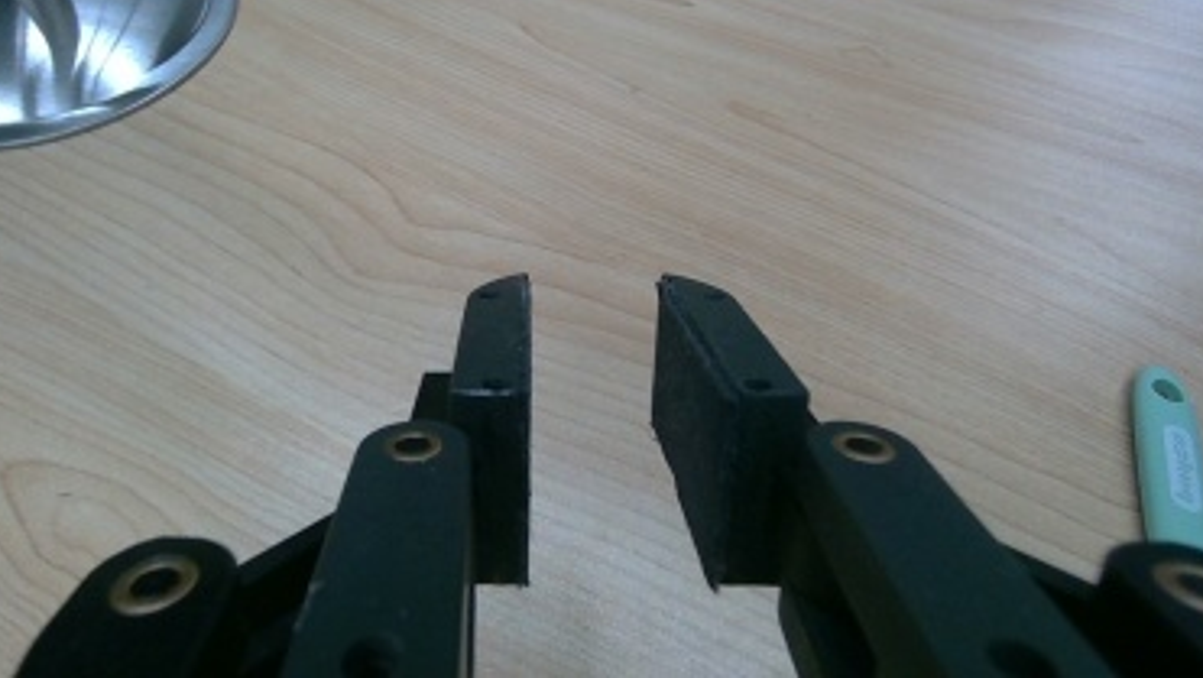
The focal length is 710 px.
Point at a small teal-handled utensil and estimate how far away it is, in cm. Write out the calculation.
Position in the image: (1172, 452)
Edge pixels: (1137, 464), (1202, 456)
Size in pixels = sqrt((1202 - 1137)**2 + (464 - 456)**2) = 65 px
Physical size ~ 1.6 cm
Distance = focal length * physical size / size in pixels = 710 * 1.6 / 65 = 17.5 cm
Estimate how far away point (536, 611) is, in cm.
16.2
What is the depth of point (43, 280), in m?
0.21
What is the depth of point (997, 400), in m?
0.20
